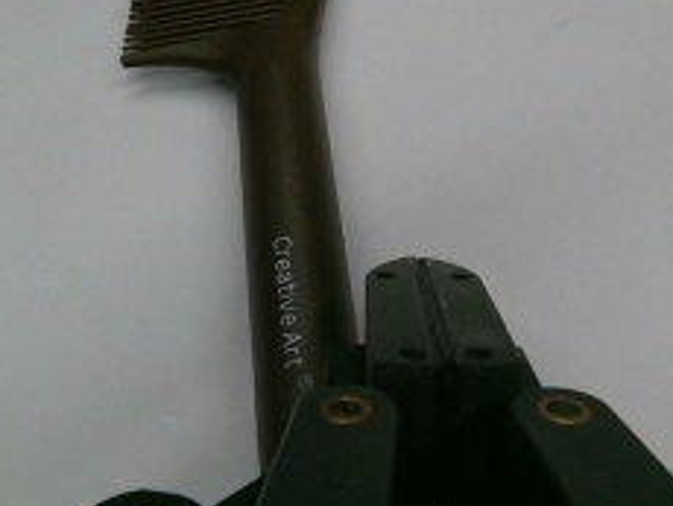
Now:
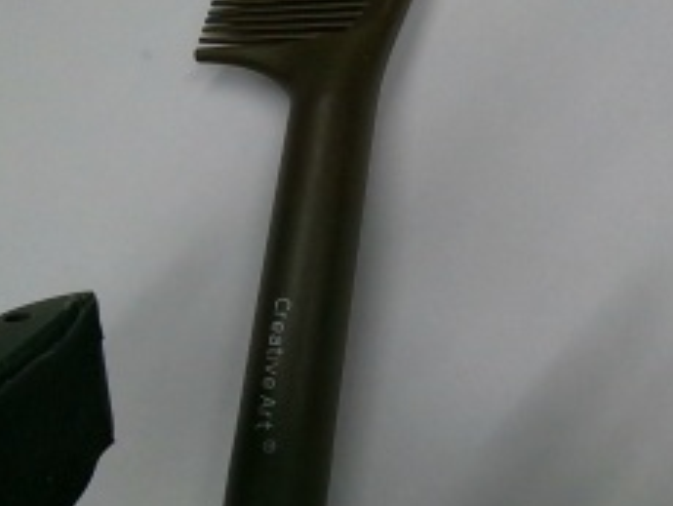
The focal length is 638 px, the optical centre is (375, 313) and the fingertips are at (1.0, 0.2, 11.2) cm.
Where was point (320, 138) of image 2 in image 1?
[280, 95]
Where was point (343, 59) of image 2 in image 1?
[284, 31]
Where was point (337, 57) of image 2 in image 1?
[278, 30]
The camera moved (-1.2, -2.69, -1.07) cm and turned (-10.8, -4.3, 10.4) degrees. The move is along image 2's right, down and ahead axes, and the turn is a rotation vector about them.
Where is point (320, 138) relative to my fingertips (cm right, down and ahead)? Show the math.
Match in image 1: (280, 95)
Lens distortion: small
With the camera's turn undone = (280, 95) rotated by (10.8, 4.3, -10.4) degrees = (271, -28)
Parallax in y = -28 − 138 = -166 px
Pixels from centre = -28 − 313 = -341 px
Depth = (focal length × move down − pixels from centre × move ahead) / parallax = (638 × (-2.69) − (-341) × (-1.07)) / (-166) = (-1716.22 − 364.87) / (-166) = -2081.09 / (-166) = 12.5 cm
Right of the camera = (x − centre x) × depth / focal length = (320 − 375) × 12.5 / 638 = -1.1 cm
Down from the camera = (y − centre y) × depth / focal length = (138 − 313) × 12.5 / 638 = -3.4 cm
From the fingertips = (right, down, depth) − fingertips = (-1.1, -3.4, 12.5) − (1.0, 0.2, 11.2) = (-2.1, -3.6, 1.3) cm
Between the fingers? no
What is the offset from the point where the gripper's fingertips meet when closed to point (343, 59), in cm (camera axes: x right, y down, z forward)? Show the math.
Match in image 1: (284, 31)
Lens distortion: small
With the camera's turn undone = (284, 31) rotated by (10.8, 4.3, -10.4) degrees = (260, -103)
Parallax in y = -103 − 59 = -162 px
Pixels from centre = -103 − 313 = -416 px
Depth = (focal length × move down − pixels from centre × move ahead) / parallax = (638 × (-2.69) − (-416) × (-1.07)) / (-162) = (-1716.22 − 445.12) / (-162) = -2161.34 / (-162) = 13.3 cm
Right of the camera = (x − centre x) × depth / focal length = (343 − 375) × 13.3 / 638 = -0.7 cm
Down from the camera = (y − centre y) × depth / focal length = (59 − 313) × 13.3 / 638 = -5.3 cm
From the fingertips = (right, down, depth) − fingertips = (-0.7, -5.3, 13.3) − (1.0, 0.2, 11.2) = (-1.7, -5.5, 2.1) cm
Between the fingers? no
